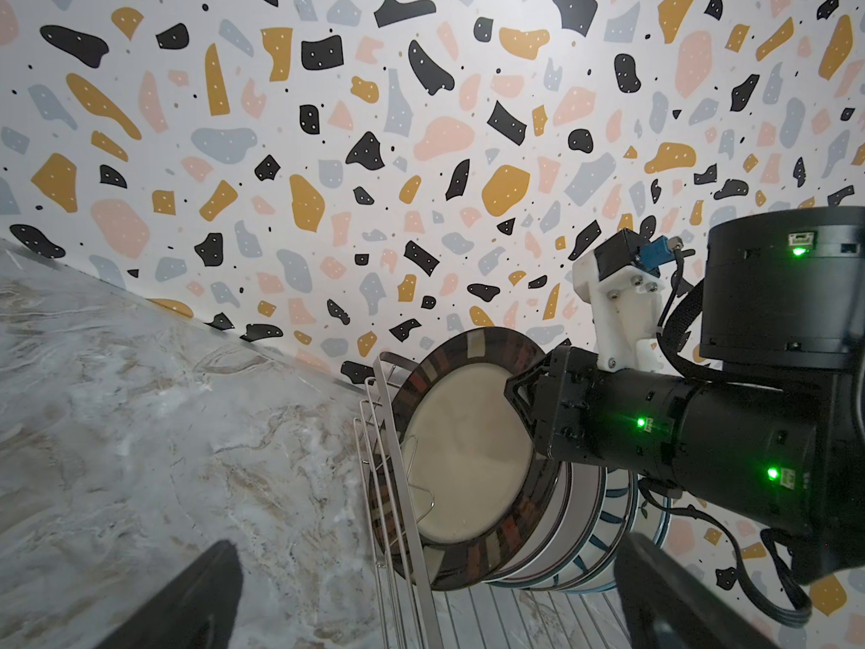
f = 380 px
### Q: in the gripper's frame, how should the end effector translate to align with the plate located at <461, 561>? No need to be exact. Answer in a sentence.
The offset is 3 centimetres right and 19 centimetres down.

